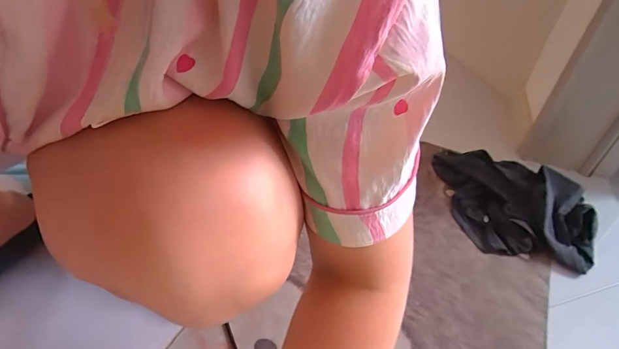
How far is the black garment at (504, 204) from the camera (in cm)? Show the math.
Edges: (436, 173), (595, 209)
Real size: about 28.7 cm
Size in pixels = sqrt((595 - 436)^2 + (209 - 173)^2) = 163 px
Focal length: about 370 px
Distance from the camera = focal length * real size / size in pixels = 370 * 28.7 / 163 = 65.1 cm
